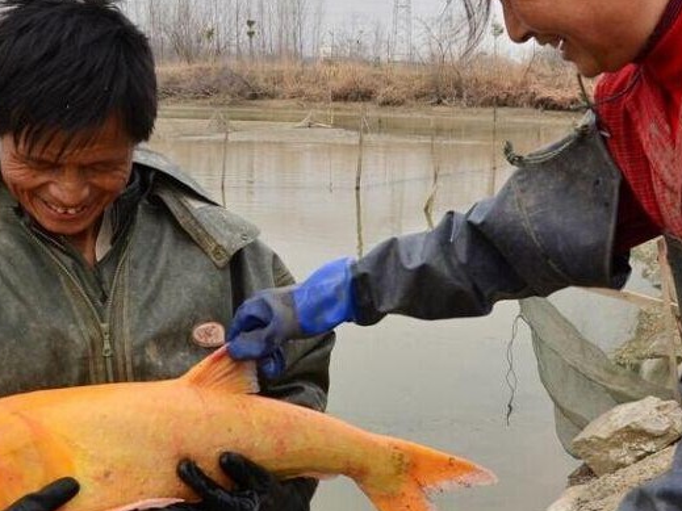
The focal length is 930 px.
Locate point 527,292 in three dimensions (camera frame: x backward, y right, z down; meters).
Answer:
(-2.35, 0.47, 0.09)

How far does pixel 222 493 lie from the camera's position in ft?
7.02

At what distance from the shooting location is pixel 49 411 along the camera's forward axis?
6.72 feet

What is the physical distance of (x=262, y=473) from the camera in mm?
2209

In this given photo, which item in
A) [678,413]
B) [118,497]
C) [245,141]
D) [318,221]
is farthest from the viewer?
[245,141]

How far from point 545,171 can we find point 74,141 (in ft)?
3.58

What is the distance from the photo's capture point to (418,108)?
40.6 m

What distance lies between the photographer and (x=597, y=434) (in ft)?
18.9

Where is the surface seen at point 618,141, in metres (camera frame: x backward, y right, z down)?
(-2.10, 0.62, -0.26)

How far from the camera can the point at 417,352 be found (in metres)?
8.83

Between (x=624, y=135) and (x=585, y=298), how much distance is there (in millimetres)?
6058

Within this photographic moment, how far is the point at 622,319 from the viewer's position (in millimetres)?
7934

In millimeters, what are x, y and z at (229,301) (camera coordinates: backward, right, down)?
(-2377, -286, 117)

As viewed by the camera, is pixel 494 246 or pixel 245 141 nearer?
pixel 494 246

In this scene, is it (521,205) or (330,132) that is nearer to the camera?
(521,205)

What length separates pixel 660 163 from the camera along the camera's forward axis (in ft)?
6.20

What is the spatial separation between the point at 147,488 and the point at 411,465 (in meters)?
0.66

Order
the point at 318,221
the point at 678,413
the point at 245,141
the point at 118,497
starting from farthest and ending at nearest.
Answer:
the point at 245,141, the point at 318,221, the point at 678,413, the point at 118,497

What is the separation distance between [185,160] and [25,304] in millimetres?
22220

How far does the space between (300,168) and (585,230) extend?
21391mm

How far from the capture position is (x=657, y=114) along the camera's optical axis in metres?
1.90

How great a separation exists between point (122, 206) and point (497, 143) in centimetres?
2661

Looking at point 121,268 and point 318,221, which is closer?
point 121,268
